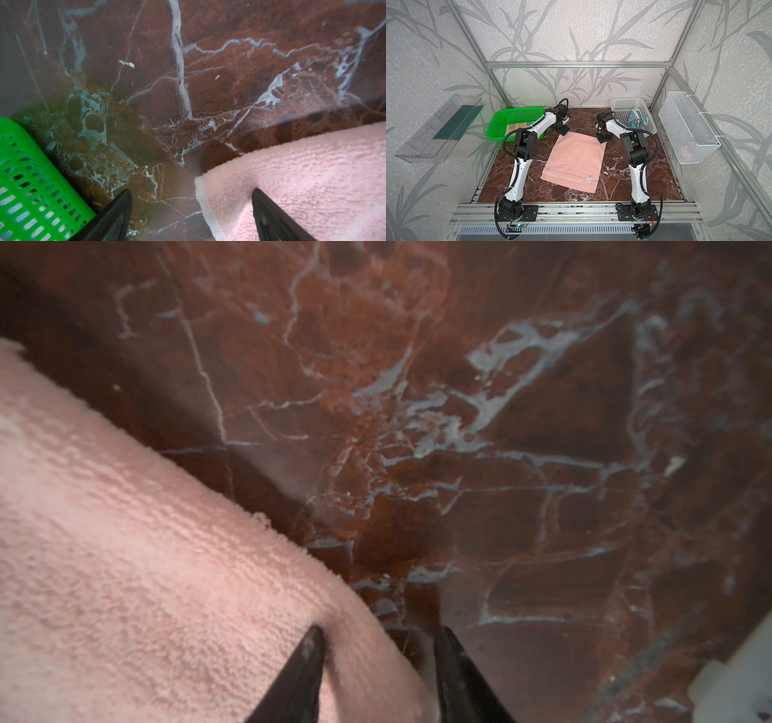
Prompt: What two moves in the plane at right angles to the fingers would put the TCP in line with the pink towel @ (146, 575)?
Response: Approximately 6.6 centimeters left and 2.9 centimeters up.

